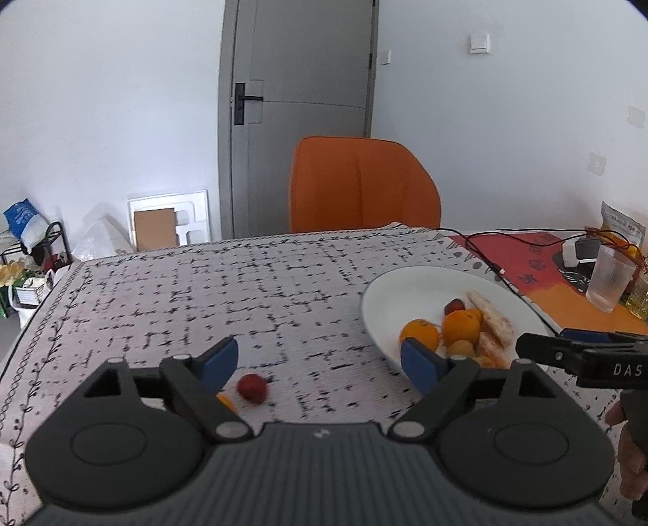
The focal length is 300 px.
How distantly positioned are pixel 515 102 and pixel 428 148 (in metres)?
0.516

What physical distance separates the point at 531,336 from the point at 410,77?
1477 mm

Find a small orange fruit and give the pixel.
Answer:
(225,401)

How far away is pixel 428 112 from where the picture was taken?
1.165 m

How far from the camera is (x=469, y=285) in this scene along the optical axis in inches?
13.31

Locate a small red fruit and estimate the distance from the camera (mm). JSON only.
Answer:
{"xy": [251, 387], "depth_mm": 209}

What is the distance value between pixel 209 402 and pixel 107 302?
0.332 meters

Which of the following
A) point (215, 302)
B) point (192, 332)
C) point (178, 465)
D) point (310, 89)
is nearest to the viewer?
point (178, 465)

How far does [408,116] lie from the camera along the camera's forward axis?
1.304m

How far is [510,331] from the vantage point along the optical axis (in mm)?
258

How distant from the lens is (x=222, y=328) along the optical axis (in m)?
0.281

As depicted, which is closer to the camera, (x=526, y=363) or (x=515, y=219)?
(x=526, y=363)

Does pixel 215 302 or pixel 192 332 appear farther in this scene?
pixel 215 302

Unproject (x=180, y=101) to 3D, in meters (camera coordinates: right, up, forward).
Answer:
(-0.721, 0.865, 1.249)

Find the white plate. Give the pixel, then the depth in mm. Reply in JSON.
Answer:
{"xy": [405, 283], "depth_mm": 335}

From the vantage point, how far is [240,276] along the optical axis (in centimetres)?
37.5

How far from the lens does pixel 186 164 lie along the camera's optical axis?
4.651ft

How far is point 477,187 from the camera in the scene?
39.44 inches

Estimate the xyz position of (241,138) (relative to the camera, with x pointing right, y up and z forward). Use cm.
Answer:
(-42.0, 69.4, 145.1)

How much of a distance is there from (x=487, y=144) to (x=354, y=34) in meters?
1.082
